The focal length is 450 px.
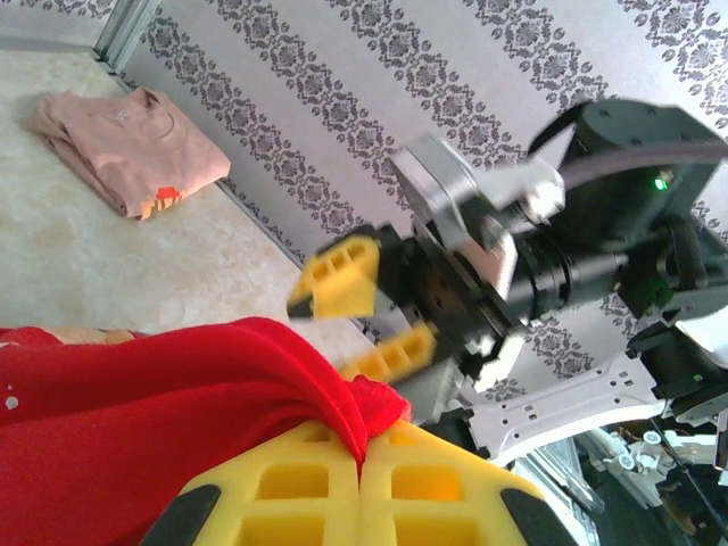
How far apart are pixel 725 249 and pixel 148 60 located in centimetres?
84.8

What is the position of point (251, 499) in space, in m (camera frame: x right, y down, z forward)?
(-0.015, 0.031, 0.062)

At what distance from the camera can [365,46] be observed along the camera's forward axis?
2.200 ft

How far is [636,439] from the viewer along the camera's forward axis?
1.221 m

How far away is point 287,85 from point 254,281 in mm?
330

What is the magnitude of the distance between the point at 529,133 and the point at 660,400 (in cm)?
40.5

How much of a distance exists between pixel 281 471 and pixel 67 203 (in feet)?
1.755

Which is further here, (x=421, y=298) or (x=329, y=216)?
(x=329, y=216)

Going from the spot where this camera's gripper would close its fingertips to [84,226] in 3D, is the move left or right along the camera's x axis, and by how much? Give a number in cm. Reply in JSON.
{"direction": "left", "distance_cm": 30.1}

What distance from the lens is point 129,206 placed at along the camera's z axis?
0.530 meters

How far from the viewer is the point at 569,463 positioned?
3.394 feet

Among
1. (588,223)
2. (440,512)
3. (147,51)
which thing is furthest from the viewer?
(147,51)

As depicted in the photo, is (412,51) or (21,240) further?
(412,51)

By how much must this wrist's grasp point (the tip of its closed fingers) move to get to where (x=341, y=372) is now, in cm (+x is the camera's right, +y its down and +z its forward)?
(-0.8, 1.3, 12.6)

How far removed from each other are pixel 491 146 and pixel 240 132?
42.3cm

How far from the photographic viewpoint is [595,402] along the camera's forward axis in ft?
1.538

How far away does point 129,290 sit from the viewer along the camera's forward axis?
482mm

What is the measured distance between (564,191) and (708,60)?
54.6 cm

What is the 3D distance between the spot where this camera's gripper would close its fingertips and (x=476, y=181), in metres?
0.129

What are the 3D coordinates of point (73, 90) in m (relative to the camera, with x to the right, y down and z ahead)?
(-0.393, -0.258, 0.614)

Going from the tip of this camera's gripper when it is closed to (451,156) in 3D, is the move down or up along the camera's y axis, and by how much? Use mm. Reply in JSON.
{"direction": "up", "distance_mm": 87}

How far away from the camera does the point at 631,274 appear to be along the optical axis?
0.271 metres

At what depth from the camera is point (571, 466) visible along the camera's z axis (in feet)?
3.381

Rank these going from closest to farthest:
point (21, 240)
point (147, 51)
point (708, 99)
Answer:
point (21, 240) < point (708, 99) < point (147, 51)

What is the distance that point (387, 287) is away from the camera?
278 millimetres

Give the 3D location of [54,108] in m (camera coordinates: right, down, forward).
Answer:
(-0.353, -0.196, 0.516)
